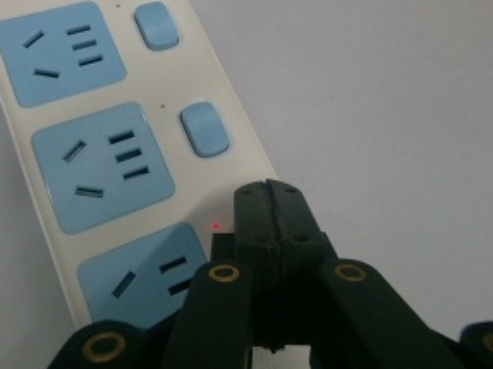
1. Sharing only one half of the picture, left or right, which half would mostly leave out the blue switch button @ (153, 18)?
A. left
B. right
B.
2. For a loop over y counting down from height-1 in top-left-origin pixel coordinates, which is reached first, the blue switch button @ (153, 18) or the power strip @ (139, 150)?
A. the power strip
B. the blue switch button
A.
3. Which half of the photo should I crop off to remove the power strip @ (139, 150), left or right?
A. right
B. left
B.
